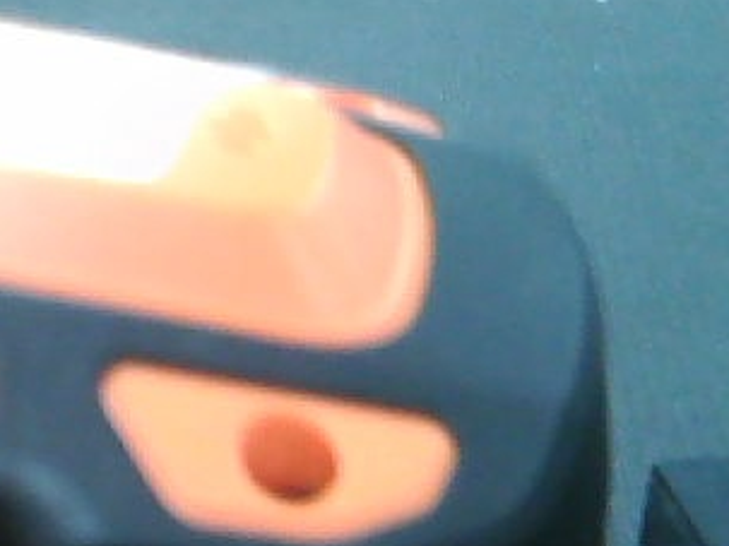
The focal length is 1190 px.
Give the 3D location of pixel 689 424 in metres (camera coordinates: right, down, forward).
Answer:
(0.077, 0.036, 0.302)

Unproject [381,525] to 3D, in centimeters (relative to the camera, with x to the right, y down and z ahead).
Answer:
(0.1, 1.5, 7.3)

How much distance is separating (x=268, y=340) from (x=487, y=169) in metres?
0.02

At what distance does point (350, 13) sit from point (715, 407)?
28.3 centimetres

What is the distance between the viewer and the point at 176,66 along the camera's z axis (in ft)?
0.31

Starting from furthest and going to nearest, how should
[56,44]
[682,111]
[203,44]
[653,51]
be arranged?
[203,44]
[653,51]
[682,111]
[56,44]

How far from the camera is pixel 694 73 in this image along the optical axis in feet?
1.49

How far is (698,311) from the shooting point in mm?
338

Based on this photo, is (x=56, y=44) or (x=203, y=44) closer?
(x=56, y=44)

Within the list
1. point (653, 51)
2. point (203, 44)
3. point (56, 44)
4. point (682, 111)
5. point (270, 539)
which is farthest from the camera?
point (203, 44)

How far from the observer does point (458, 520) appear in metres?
0.07

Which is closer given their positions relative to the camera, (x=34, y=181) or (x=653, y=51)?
(x=34, y=181)

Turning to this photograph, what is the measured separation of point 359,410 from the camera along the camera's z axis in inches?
3.02

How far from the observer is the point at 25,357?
0.07 m

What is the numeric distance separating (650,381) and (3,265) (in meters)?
0.26

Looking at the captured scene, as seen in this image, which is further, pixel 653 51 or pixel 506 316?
pixel 653 51

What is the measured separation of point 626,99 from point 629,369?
152 mm

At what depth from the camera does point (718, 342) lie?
327 millimetres

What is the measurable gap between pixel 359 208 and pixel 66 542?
0.03 metres

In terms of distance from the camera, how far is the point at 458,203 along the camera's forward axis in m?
0.09

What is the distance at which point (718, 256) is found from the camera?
359mm

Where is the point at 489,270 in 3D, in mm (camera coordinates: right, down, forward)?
(9, 0, 85)
